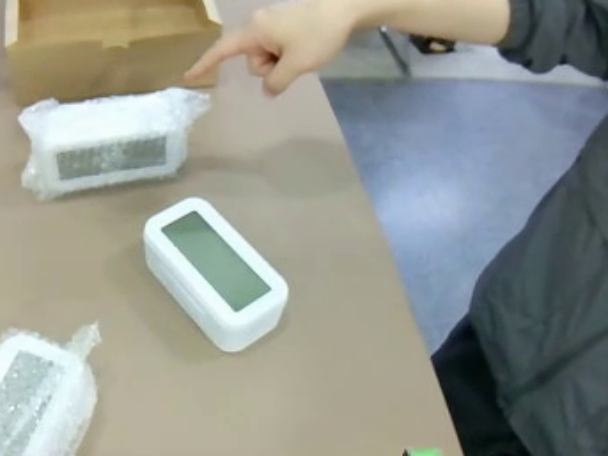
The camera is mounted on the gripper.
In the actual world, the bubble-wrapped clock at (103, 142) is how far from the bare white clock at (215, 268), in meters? 0.167 m
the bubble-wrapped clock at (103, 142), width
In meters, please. 0.089 m
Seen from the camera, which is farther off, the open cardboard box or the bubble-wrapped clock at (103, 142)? the open cardboard box
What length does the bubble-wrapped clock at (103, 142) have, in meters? 0.153 m
